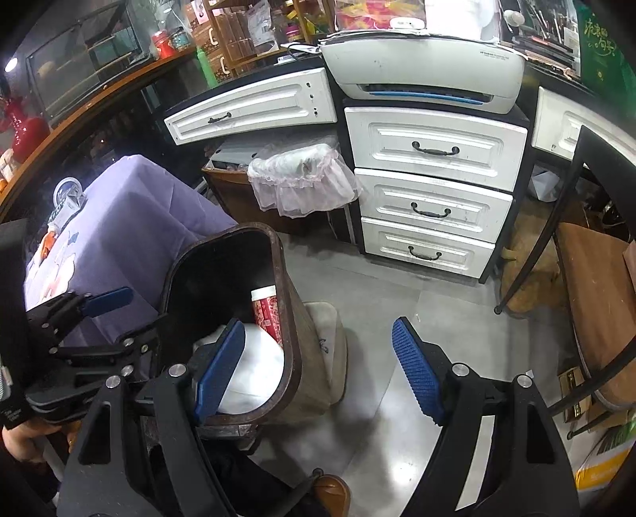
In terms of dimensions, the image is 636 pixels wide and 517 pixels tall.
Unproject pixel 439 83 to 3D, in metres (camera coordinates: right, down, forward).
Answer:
(0.227, -0.324, 0.330)

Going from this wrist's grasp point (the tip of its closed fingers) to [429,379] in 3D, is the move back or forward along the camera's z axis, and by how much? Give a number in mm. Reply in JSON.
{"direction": "back", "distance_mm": 57}

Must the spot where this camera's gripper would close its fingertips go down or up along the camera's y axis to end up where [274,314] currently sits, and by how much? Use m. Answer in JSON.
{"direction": "down", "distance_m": 0.068}

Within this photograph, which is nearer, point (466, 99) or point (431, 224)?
point (466, 99)

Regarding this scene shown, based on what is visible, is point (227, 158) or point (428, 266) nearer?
point (428, 266)

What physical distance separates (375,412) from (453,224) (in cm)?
58.3

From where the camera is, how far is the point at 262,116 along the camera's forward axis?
1.985 feet

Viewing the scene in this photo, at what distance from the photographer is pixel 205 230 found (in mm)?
465

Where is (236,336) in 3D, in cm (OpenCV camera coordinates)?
(-3.8, 3.6, 10.4)

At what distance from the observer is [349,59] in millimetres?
362

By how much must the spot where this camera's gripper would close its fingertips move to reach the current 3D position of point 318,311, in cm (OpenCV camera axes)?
(-0.1, 9.9, 47.6)

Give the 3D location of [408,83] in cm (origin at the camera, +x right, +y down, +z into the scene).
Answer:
(17.4, -33.7, 36.2)

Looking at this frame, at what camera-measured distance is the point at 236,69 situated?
25.64 inches

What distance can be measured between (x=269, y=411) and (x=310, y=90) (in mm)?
616

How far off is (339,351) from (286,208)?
0.490 m

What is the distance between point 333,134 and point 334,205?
0.712ft

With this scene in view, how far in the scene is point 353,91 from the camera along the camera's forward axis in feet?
1.467

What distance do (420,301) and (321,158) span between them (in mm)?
564

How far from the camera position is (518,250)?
571mm

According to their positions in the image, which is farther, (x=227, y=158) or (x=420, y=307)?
(x=227, y=158)

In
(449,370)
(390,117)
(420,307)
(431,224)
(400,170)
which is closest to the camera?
(449,370)

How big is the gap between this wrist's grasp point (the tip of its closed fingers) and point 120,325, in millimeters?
256

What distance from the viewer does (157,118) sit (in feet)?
4.025

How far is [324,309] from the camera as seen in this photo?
0.608 metres

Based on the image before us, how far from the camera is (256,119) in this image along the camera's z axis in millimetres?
622

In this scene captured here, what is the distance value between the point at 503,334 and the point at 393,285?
446mm

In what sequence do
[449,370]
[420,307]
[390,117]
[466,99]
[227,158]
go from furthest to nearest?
[227,158], [420,307], [390,117], [466,99], [449,370]
